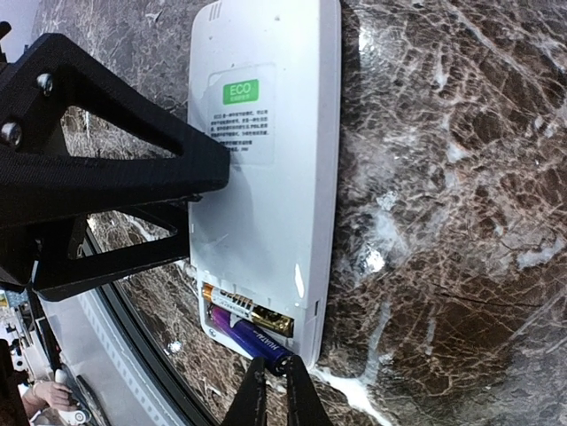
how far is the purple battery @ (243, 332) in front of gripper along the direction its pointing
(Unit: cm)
about 1.4 centimeters

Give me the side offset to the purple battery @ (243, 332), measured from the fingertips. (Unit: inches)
left: 0.5 inches

